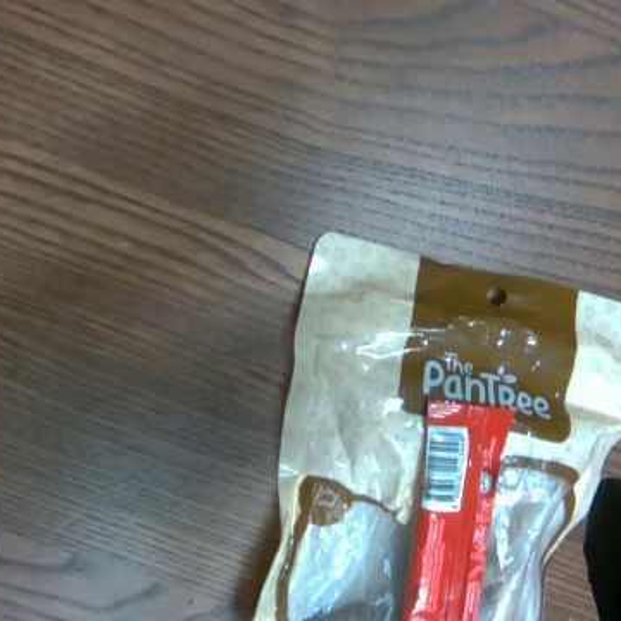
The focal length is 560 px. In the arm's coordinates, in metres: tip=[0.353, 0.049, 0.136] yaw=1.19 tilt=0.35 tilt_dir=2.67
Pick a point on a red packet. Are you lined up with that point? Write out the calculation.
Red packet: at (464, 428)
Where the gripper would land: (267, 353)
Offset right in the picture ~ 0.075 m
Offset up in the picture ~ -0.023 m
Picture right, in the arm's axes = (cos(yaw), sin(yaw)) = (cos(1.19), sin(1.19)) = (0.372, 0.928)
Picture up, in the arm's axes = (-sin(yaw), cos(yaw)) = (-0.928, 0.372)
Move = offset right * picture right + offset up * picture up = 0.075 * (0.372, 0.928) + (-0.023) * (-0.928, 0.372) = (0.049, 0.061) m
New position = tip + move = (0.353, 0.049) + (0.049, 0.061) = (0.402, 0.110) m
Distance to move = sqrt(0.049**2 + 0.061**2) = 0.078 m
Lined up (within 0.02 m)? 0.078 >= 0.02, so no
